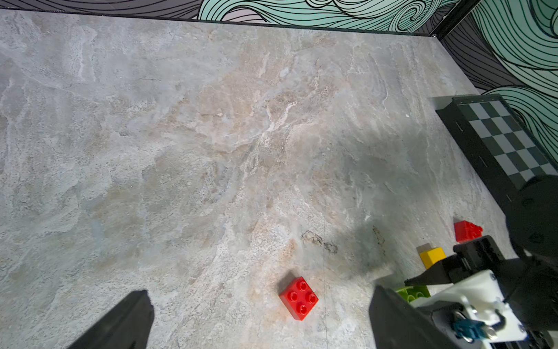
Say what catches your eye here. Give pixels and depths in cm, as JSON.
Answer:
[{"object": "red brick", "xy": [299, 297], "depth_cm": 27.8}]

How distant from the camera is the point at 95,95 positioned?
0.314 metres

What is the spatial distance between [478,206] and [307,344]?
1.371 feet

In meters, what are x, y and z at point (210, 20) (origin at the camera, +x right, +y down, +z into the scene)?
(-0.150, -0.311, 0.480)

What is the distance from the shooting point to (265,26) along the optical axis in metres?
0.543

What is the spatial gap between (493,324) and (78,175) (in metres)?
0.450

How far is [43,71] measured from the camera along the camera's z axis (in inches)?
11.88

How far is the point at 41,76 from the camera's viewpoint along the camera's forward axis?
29.8 centimetres

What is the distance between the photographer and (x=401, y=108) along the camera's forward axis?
0.534 metres

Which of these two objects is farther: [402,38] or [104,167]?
[402,38]

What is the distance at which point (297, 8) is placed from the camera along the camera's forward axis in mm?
541

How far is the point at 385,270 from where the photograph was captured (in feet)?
1.146

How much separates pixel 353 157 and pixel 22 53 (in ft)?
1.770

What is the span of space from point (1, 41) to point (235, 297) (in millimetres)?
478

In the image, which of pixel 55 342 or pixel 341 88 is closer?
pixel 55 342

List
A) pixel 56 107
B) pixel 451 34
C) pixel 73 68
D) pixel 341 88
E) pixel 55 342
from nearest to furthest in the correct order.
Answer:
pixel 55 342 < pixel 56 107 < pixel 73 68 < pixel 341 88 < pixel 451 34

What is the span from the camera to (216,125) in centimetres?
35.9

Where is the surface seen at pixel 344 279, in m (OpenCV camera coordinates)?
(0.086, 0.132, 0.324)
